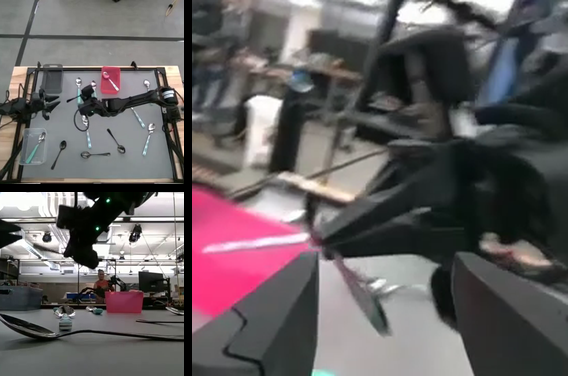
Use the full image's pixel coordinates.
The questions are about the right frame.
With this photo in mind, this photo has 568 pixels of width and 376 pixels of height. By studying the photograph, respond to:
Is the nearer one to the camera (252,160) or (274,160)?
(274,160)

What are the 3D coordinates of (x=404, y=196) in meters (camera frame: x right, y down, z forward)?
(0.012, 0.004, 0.236)

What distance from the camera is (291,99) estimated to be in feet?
6.66

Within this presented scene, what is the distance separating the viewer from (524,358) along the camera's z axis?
2.86 inches

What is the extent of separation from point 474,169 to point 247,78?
5.01 metres

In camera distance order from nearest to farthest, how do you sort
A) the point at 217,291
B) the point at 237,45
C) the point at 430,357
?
1. the point at 217,291
2. the point at 430,357
3. the point at 237,45

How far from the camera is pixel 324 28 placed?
191.18 inches

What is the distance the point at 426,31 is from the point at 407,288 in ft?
1.39

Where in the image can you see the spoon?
(361,294)

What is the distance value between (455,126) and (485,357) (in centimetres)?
17.5

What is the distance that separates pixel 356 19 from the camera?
191.34 inches

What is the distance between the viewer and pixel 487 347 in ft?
0.28

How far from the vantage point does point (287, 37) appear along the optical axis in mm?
4840

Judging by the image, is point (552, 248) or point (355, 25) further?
point (355, 25)

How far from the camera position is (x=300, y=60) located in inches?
193.13

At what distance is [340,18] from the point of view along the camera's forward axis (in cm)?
484.9

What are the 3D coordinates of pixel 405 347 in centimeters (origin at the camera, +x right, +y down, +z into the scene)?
(2.6, 16.6, 45.9)
